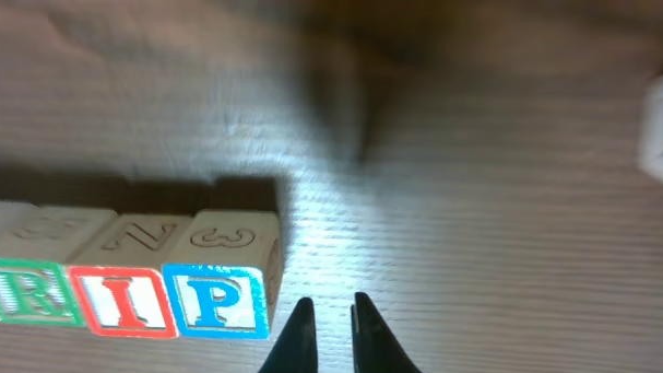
Quick one: is the block at <224, 267> leftward of the tool tip? Return a boolean. Answer: true
Along the approach direction, how far must the gripper still advance to reach the block at <224, 267>? A rough figure will do. Answer: 12 mm
